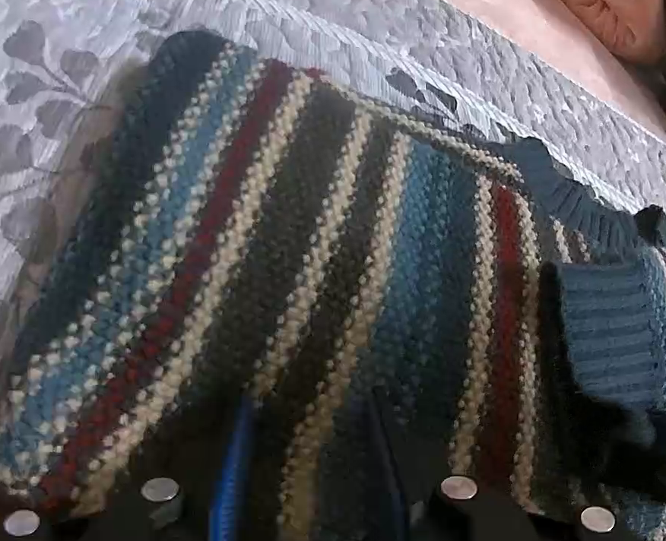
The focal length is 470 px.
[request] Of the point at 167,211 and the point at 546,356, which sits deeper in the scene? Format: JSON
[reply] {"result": "point at 546,356"}
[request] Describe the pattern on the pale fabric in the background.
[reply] It has a grey leaf print on a quilted, textured surface.
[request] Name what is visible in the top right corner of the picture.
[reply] part of a person's bare skin
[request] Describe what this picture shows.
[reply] A knit sweater with blue, cream, red and dark stripes lies on a pale grey quilted cover with a leaf pattern, with dark gripper parts along the bottom edge.
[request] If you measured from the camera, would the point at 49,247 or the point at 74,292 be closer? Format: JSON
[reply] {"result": "point at 74,292"}
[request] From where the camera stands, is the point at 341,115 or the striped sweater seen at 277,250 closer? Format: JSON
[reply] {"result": "striped sweater seen at 277,250"}
